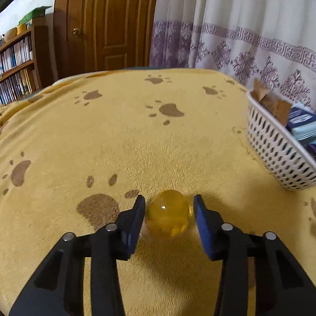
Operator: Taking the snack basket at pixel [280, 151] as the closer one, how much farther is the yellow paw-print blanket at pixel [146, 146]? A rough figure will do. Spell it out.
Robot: Six centimetres.
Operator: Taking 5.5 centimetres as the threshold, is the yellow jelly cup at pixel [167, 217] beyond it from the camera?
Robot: Yes.
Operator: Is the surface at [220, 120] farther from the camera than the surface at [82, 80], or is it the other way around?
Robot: The surface at [82, 80].
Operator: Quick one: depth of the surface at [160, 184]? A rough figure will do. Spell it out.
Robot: Fifteen centimetres.
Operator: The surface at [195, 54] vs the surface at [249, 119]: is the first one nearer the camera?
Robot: No.
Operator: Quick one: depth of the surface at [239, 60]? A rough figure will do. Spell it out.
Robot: Thirty-eight centimetres.
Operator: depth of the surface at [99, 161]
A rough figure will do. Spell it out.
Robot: Sixteen centimetres.
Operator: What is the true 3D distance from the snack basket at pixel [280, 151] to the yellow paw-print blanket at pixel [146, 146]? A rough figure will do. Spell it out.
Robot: Sixteen centimetres.
